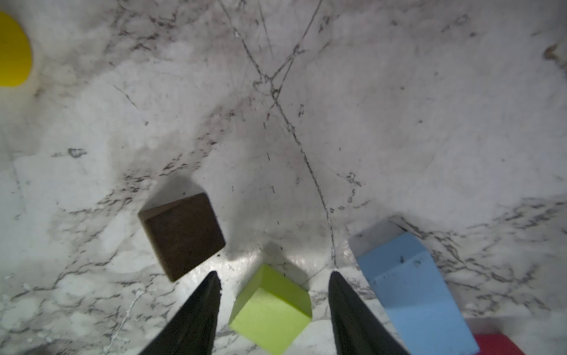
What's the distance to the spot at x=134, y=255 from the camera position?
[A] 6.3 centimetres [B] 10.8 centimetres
B
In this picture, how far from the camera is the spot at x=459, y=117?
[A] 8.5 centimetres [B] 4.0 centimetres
A
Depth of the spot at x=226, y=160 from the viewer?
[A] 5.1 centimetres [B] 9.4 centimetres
B
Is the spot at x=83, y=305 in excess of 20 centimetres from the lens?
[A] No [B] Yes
A
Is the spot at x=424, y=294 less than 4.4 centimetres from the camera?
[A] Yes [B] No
B
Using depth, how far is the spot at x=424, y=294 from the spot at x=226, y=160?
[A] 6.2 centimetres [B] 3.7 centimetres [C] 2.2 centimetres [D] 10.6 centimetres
D
